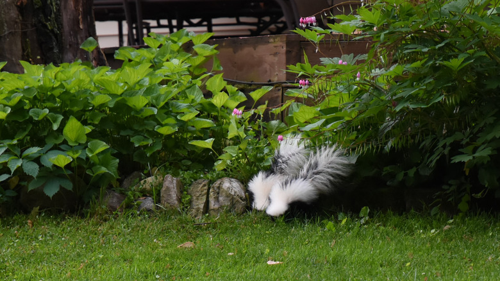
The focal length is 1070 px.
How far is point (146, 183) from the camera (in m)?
8.102
